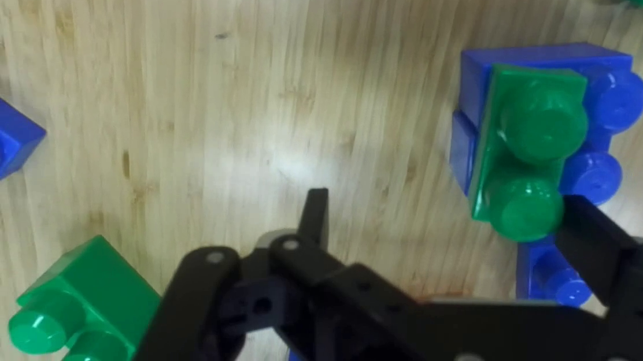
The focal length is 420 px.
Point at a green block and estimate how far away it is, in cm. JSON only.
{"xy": [535, 122], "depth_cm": 13.9}
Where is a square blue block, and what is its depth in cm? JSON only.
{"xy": [21, 133], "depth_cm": 20.9}
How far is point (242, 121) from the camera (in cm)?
22.2
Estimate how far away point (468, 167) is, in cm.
18.2
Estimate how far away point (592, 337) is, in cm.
8.1
